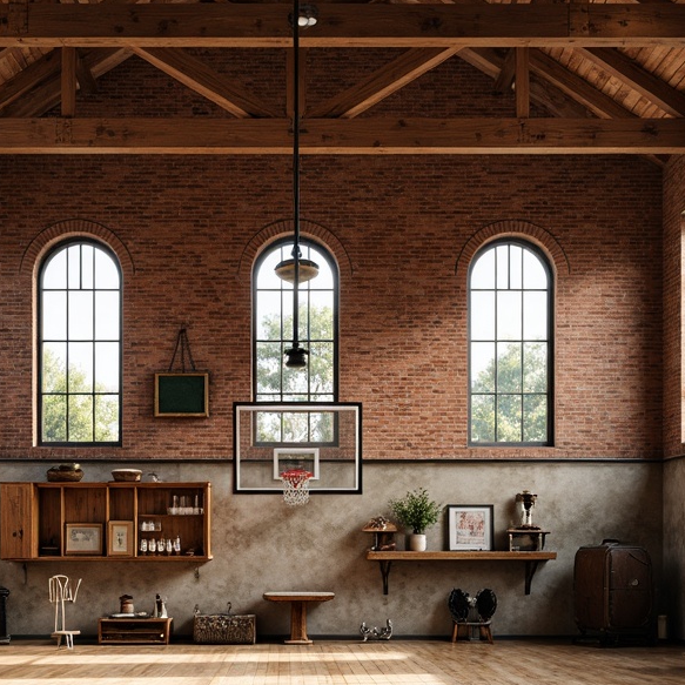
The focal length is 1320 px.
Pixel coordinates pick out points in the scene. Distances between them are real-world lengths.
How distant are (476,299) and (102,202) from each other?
177 inches

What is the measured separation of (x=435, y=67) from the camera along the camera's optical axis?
15.5 m

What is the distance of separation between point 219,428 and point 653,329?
5.18m

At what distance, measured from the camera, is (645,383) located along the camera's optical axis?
50.8ft

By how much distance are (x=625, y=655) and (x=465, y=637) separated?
2.11 m

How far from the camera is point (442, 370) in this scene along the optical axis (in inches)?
603

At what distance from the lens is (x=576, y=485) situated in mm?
15300

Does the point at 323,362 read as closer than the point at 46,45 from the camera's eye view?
No

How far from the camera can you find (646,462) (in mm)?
15402

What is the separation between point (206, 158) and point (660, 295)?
555 centimetres

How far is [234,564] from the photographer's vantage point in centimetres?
1501

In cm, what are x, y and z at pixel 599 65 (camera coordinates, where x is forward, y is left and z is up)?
(1407, -272, 294)

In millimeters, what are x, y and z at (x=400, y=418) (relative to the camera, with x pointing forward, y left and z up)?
(15219, -656, -873)

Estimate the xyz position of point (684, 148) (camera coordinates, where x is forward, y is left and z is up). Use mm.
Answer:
(13848, -3547, 2014)

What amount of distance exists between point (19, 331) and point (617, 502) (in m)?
7.15

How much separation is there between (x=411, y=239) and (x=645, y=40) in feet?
15.6

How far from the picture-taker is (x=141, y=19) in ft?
36.1

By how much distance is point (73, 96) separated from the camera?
1329 centimetres

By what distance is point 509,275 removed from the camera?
15.6 meters

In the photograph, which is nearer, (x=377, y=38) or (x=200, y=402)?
(x=377, y=38)

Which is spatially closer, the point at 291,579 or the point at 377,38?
the point at 377,38
